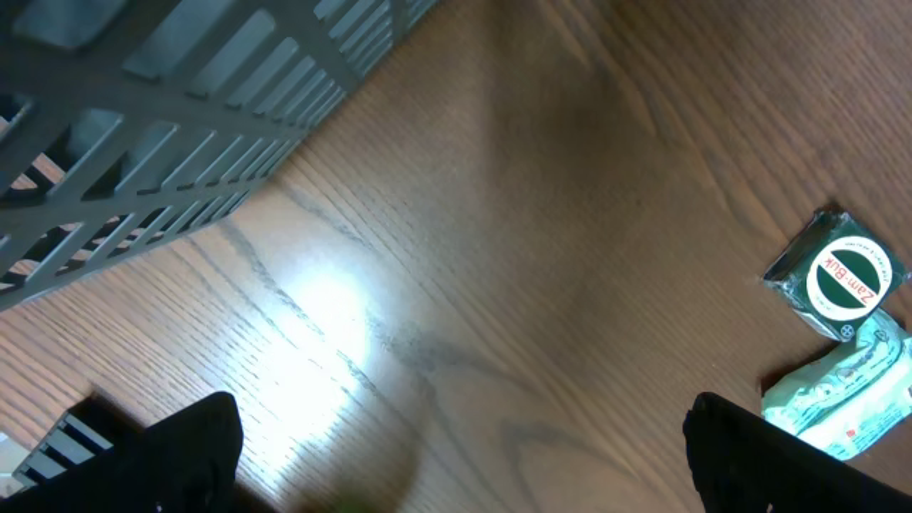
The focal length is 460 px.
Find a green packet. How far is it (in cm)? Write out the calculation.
Pixel: (837, 271)
Edges: (800, 314), (870, 234)
Apparent size = sqrt((870 - 800)^2 + (314 - 234)^2) = 106 px
Actual size ≈ 6.6 cm
Depth = focal length * actual size / apparent size = 460 * 6.6 / 106 = 28.6 cm
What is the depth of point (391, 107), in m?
0.294
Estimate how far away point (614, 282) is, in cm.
31.8
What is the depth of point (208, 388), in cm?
31.7
